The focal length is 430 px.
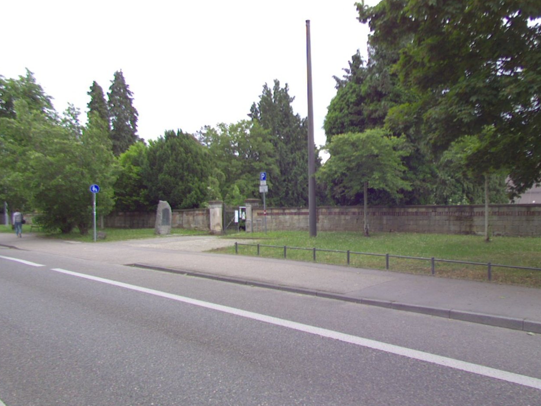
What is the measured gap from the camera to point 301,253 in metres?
13.1

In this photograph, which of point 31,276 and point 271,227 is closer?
point 31,276

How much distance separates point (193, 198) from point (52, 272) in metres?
20.1

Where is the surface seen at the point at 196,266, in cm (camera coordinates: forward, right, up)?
(1094, -181, -152)

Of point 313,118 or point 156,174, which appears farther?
point 156,174

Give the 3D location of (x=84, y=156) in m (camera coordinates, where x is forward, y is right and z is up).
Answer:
(25.50, -10.30, 2.49)

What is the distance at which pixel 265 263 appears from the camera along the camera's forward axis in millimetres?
11030

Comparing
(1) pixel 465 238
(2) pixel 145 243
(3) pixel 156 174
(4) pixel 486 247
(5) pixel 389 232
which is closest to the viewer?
(4) pixel 486 247

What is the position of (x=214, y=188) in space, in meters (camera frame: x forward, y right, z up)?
(31.13, -3.85, 0.96)

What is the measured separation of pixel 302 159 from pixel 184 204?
31.9m

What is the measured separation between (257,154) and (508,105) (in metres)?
56.1

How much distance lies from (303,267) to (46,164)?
62.7 ft

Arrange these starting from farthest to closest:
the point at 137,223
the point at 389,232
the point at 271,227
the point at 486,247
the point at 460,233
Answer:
the point at 137,223, the point at 271,227, the point at 389,232, the point at 460,233, the point at 486,247

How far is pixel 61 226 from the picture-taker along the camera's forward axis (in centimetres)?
2828

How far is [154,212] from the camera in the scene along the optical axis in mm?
33240

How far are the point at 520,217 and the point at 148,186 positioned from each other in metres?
24.2

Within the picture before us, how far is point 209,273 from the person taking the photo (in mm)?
10299

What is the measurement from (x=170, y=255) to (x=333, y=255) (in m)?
5.01

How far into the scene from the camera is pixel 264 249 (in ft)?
48.0

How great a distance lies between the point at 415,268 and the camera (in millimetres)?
9320

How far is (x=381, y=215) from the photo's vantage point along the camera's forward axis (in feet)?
65.9

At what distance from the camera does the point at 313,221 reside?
22.9 metres

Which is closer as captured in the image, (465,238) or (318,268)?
(318,268)
